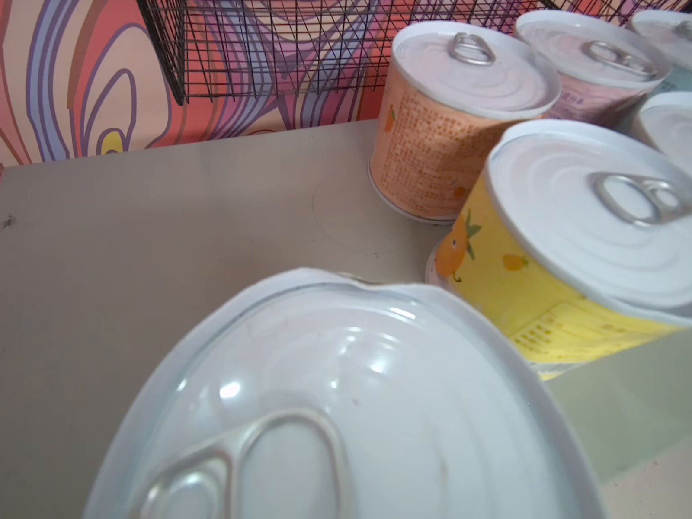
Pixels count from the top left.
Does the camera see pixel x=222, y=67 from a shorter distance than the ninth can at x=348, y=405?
nope
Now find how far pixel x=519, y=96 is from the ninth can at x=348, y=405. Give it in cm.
13.2 cm
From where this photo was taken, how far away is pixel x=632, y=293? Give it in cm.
7.6 cm
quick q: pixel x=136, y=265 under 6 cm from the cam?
nope
